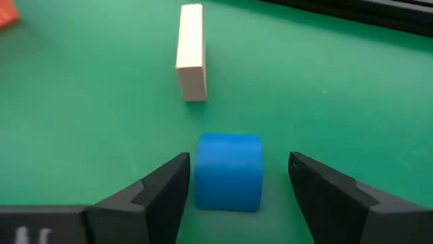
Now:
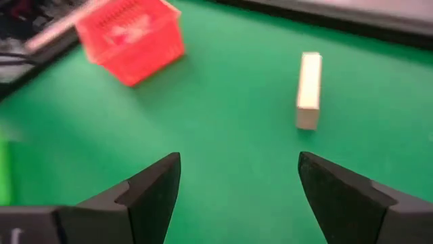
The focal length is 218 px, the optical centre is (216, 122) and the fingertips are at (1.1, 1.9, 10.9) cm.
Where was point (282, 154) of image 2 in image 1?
[166, 138]
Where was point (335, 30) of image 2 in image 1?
out of view
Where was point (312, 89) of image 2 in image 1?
[195, 43]
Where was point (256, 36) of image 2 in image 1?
out of view
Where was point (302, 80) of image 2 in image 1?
[180, 33]
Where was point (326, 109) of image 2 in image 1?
[215, 75]
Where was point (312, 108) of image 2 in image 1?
[195, 66]
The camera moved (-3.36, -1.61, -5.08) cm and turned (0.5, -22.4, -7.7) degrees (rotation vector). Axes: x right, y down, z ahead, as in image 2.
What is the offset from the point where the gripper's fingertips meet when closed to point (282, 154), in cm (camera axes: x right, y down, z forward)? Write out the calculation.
In image 1: (166, 138)
Lens distortion: small
Corrected for the turn = (166, 138) rotated by (-0.5, 22.4, 7.7) degrees = (250, 139)
Shift in x = 250 - 282 = -32 px
Pixels from centre = 250 - 216 = 34 px
Depth = (focal length * move right - pixels from centre * move ahead) / shift = (218 * (-3.36) - 34 * (-5.08)) / (-32) = (-732.48 - (-172.72)) / (-32) = -559.76 / (-32) = 17.5 cm
Right of the camera = (x - centre x) * depth / focal length = (282 - 216) * 17.5 / 218 = 5.3 cm
Down from the camera = (y - centre y) * depth / focal length = (154 - 122) * 17.5 / 218 = 2.6 cm
From the fingertips = (right, down, depth) - fingertips = (5.3, 2.6, 17.5) - (1.1, 1.9, 10.9) = (4.2, 0.7, 6.6) cm
Would the fingertips close on that exact spot? no
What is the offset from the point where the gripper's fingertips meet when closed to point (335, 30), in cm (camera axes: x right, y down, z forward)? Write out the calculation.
In image 1: out of view, so can't triangulate
Depth ~ 23.9 cm
Right of the camera ~ 13.2 cm
Down from the camera ~ -10.2 cm
From the fingertips = (right, down, depth) - fingertips = (13.2, -10.2, 23.9) - (1.1, 1.9, 10.9) = (12.1, -12.1, 13.0) cm
Would the fingertips close on that exact spot? no
